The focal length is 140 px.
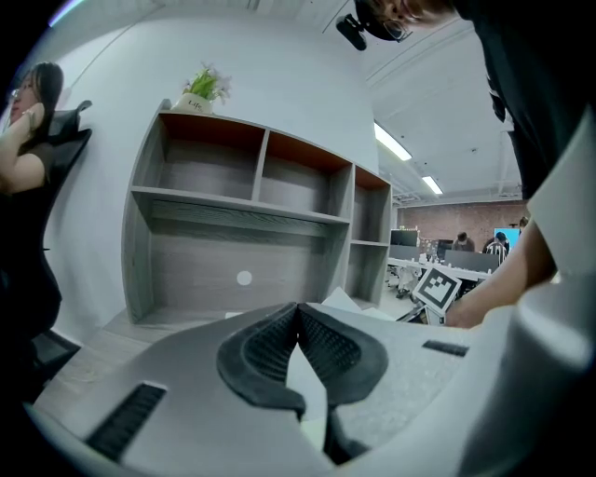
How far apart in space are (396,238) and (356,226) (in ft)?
8.80

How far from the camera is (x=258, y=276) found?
463 mm

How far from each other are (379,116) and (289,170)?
104.07 inches

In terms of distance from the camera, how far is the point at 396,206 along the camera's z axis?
4742mm

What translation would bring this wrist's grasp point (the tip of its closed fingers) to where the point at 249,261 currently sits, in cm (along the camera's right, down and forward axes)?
(-16.9, 3.2, 33.9)

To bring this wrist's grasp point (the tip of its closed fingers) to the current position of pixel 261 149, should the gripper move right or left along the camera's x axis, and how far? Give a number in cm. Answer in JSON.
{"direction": "left", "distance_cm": 10.2}

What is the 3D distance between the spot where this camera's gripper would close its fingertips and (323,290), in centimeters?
47.7

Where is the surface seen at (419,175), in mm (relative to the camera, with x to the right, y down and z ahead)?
(3474, -1717, 3079)

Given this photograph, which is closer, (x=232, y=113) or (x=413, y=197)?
(x=232, y=113)

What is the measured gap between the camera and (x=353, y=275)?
0.65m

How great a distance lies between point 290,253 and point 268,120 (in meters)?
0.53

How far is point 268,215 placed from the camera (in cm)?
45.5

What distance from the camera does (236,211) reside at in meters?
0.41

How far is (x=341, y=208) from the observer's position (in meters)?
0.50

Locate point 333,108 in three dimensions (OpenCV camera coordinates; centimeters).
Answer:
(19.6, -68.9, 59.3)

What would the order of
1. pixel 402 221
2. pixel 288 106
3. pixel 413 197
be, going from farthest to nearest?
pixel 402 221
pixel 413 197
pixel 288 106

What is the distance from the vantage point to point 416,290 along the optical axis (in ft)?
0.62

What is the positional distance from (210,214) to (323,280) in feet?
1.55

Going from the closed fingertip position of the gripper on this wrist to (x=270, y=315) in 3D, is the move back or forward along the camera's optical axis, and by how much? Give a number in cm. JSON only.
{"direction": "back", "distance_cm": 2.8}

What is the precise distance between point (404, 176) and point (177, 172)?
488.1 cm

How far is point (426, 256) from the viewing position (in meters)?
2.11

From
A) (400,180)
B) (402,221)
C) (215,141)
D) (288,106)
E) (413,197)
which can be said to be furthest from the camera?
(402,221)

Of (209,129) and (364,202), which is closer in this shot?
(209,129)

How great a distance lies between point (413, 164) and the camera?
282.3 cm

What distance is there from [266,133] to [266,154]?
13.2 cm

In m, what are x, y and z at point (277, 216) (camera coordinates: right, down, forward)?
(-0.069, -0.065, 0.467)

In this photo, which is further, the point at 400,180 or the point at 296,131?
the point at 400,180
